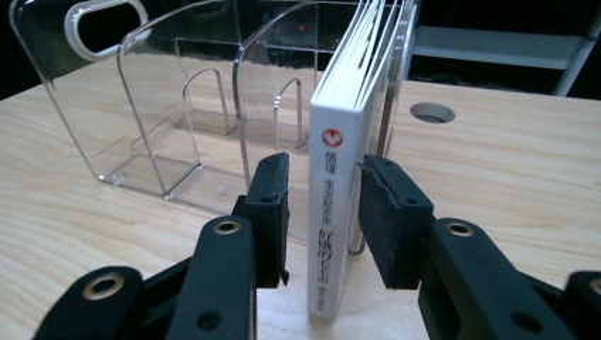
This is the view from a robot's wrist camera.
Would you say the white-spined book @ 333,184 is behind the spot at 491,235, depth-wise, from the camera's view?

No

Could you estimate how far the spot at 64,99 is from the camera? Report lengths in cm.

Around 22.9 cm

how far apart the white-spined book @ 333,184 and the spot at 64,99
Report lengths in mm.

Around 238 mm

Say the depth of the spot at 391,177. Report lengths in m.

Around 0.087 m

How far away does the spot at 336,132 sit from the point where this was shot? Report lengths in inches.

Around 3.9 in

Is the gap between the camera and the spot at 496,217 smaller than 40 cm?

Yes

